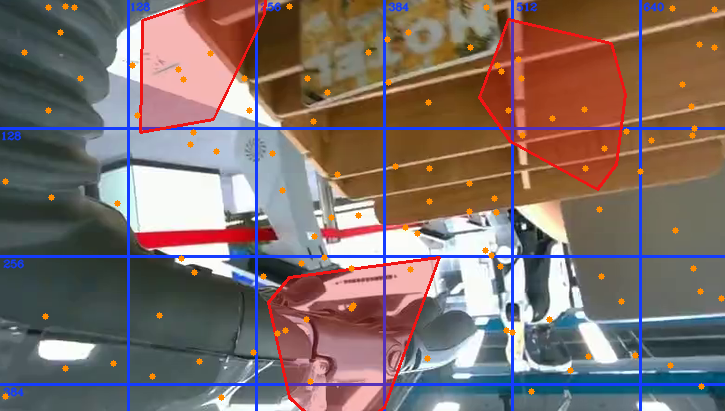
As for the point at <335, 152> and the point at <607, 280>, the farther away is the point at <607, 280>.
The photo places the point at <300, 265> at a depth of 147.3 centimetres.
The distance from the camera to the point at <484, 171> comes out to 20.9 centimetres.
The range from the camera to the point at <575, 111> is 17.5 centimetres.
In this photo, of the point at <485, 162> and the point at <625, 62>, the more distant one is the point at <485, 162>.
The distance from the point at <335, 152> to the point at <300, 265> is 130.2 centimetres.
